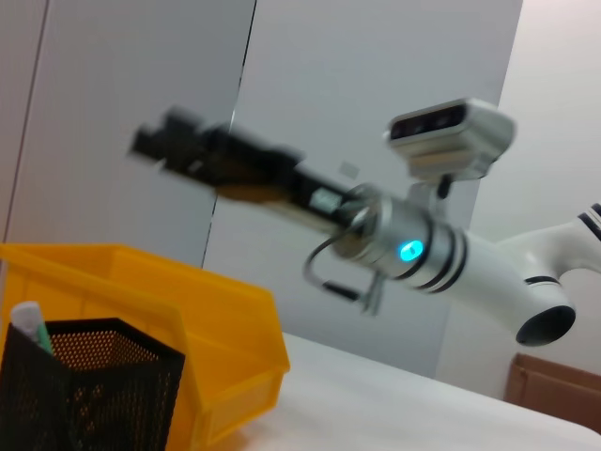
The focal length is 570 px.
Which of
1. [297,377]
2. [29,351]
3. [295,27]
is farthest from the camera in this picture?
[295,27]

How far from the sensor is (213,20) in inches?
31.26

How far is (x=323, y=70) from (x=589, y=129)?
175.0 cm

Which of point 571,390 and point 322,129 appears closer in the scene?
point 322,129

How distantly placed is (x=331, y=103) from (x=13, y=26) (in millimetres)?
503

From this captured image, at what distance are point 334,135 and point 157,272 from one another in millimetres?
441

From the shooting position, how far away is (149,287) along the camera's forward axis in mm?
551

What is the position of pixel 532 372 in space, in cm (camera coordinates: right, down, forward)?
(97.6, 59.0, 236.2)

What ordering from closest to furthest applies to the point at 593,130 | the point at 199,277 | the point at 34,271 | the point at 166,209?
the point at 34,271
the point at 199,277
the point at 166,209
the point at 593,130

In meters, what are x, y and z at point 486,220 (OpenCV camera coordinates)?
(0.772, -0.033, 2.301)

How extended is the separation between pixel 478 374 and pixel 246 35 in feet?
6.590

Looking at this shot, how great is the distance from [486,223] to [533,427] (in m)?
1.723

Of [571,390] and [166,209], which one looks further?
[571,390]

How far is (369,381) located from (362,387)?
2.7 cm

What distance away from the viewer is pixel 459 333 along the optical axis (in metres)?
2.468

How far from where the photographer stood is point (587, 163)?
2.253 meters

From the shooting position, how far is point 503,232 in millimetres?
2294

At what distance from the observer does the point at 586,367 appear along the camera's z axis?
2.408m

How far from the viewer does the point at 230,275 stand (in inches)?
36.14

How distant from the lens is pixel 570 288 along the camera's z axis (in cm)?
242.6

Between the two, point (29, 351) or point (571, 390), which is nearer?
point (29, 351)

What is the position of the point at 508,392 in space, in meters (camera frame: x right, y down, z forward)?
(0.905, 0.692, 2.438)

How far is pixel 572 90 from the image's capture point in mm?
2254
